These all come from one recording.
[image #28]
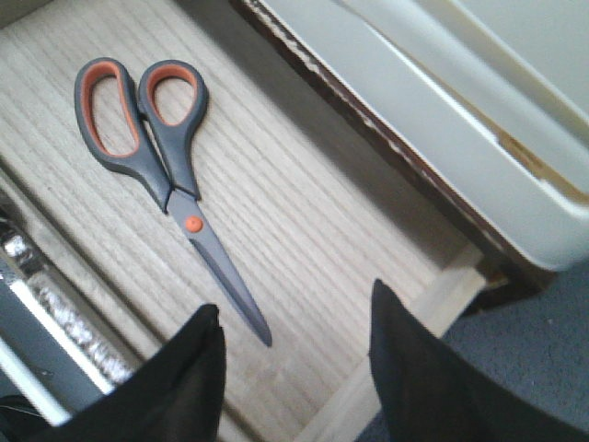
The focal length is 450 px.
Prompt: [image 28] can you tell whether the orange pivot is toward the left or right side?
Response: Left.

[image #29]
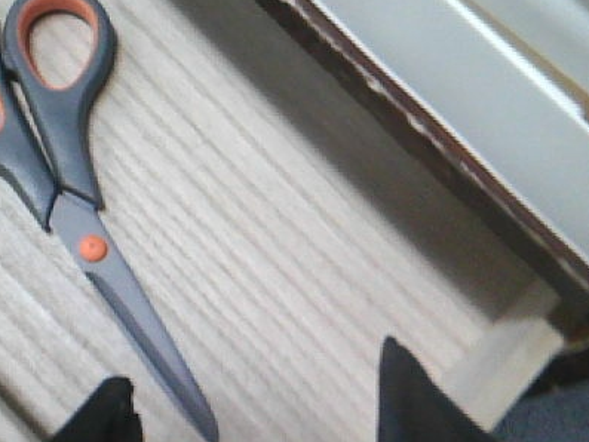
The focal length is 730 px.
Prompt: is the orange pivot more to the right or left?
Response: Left.

